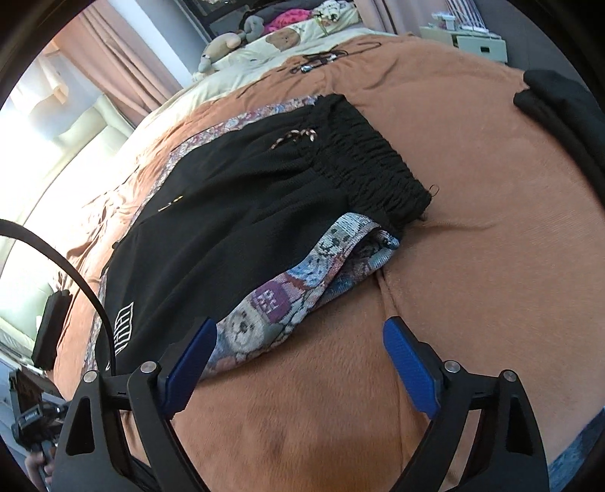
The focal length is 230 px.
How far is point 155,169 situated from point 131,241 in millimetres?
456

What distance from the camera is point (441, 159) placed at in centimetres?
16.8

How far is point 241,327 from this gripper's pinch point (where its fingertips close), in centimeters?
3.6

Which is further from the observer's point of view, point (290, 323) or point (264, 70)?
point (264, 70)

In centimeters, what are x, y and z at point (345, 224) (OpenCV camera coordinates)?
(2.7, -1.7, 13.5)

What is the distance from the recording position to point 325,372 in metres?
0.12

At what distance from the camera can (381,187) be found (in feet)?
0.50

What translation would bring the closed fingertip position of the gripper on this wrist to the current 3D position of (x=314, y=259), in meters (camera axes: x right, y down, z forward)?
(0.008, -0.034, 0.005)

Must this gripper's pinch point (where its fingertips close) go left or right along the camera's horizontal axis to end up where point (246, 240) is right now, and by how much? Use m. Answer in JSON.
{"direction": "left", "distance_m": 0.038}

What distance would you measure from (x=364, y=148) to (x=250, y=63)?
132.8 centimetres

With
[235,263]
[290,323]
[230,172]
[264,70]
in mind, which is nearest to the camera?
[290,323]

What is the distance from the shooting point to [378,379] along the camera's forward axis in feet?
0.34

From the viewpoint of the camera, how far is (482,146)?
0.16 m

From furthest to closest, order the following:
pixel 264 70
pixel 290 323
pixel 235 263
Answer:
pixel 264 70, pixel 235 263, pixel 290 323

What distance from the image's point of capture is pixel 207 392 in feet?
0.46

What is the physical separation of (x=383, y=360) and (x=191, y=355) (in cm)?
9.2

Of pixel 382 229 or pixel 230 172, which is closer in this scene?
pixel 382 229

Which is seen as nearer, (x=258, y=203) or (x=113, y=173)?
(x=258, y=203)

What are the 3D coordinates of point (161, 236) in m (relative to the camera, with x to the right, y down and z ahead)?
(-0.163, -0.021, 0.248)

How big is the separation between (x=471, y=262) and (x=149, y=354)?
0.26 meters

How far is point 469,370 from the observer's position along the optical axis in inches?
3.32

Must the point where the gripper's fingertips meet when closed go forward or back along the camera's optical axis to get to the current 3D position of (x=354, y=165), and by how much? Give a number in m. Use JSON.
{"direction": "forward", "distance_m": 0.046}

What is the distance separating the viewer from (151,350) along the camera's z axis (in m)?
0.17

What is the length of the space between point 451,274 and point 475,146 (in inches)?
5.72

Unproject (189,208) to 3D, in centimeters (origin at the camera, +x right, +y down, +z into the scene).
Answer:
(-12.2, -5.1, 24.3)

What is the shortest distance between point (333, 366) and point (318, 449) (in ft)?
0.16

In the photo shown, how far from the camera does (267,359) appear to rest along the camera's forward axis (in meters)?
0.14
